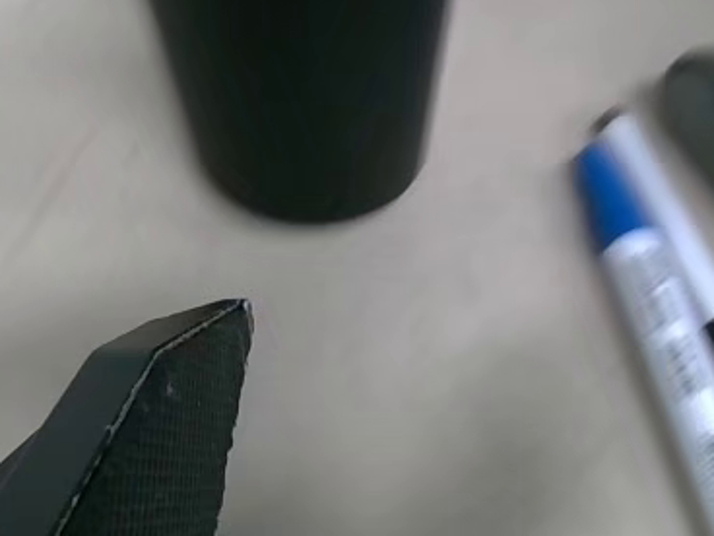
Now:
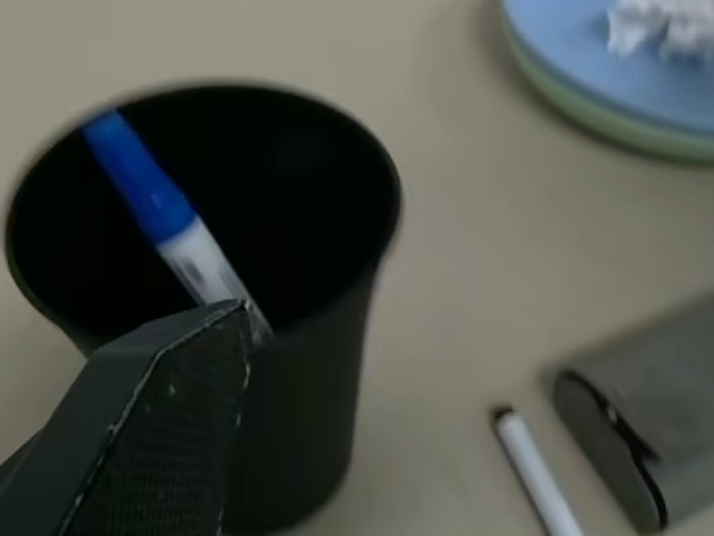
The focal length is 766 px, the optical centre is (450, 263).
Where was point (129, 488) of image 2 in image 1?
on the gripper
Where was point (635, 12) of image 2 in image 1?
out of view
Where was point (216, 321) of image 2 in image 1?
on the gripper
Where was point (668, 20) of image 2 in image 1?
out of view
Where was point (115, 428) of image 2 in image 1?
on the gripper
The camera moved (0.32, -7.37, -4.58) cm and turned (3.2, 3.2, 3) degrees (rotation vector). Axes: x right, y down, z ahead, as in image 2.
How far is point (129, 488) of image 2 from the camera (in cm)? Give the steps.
Match in image 1: it moves with the camera, so can't triangulate
Estimated depth ≈ 6.6 cm
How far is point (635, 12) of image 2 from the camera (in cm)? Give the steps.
Match in image 1: out of view, so can't triangulate
Estimated depth ≈ 37.3 cm
